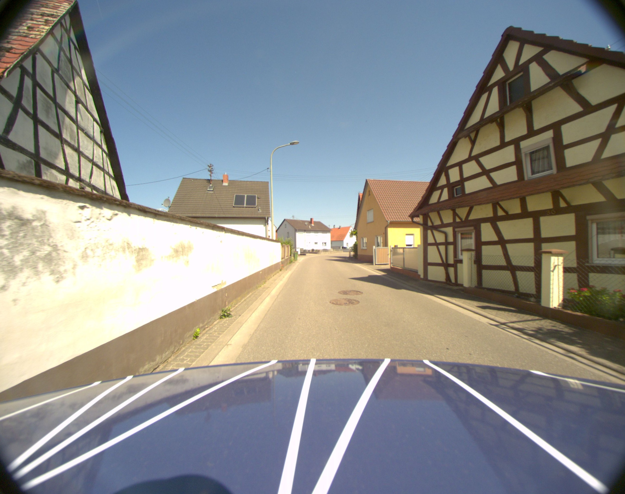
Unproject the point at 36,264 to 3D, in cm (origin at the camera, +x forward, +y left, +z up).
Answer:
(153, 194, -11)

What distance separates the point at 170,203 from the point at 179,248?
2115 centimetres

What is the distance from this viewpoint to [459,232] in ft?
25.7

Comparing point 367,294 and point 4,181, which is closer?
point 4,181

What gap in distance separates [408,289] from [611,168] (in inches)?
234

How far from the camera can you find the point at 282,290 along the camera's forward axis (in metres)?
8.62

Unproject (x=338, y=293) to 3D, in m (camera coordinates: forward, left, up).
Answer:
(8.02, -0.91, -1.60)

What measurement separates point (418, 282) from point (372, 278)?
2722 millimetres

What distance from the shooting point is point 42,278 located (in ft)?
5.13

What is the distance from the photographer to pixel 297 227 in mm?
56827

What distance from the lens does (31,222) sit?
1507 mm

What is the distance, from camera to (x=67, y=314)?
1709 mm

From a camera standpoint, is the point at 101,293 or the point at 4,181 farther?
the point at 4,181

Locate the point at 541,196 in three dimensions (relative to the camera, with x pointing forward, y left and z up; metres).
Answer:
(5.29, -5.50, 1.28)

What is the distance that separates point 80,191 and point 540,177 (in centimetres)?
1399

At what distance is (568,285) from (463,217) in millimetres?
3227

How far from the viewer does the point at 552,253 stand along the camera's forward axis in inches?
215

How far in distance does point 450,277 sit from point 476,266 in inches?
42.4

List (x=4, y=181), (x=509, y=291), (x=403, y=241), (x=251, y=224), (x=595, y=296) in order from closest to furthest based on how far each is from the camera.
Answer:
1. (x=4, y=181)
2. (x=595, y=296)
3. (x=509, y=291)
4. (x=403, y=241)
5. (x=251, y=224)

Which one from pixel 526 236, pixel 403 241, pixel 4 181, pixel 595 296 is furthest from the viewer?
pixel 403 241

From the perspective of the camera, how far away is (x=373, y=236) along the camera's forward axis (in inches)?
827

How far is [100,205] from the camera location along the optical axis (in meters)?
8.56

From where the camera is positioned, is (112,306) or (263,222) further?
(263,222)
